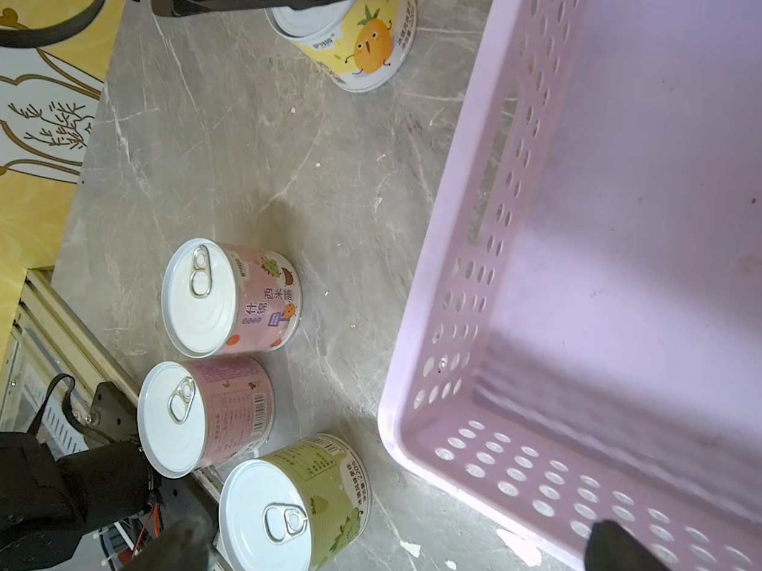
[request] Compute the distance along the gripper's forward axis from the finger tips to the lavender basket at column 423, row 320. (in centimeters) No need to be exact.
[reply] 9 centimeters.
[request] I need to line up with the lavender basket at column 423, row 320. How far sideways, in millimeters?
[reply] Right 15 millimeters.
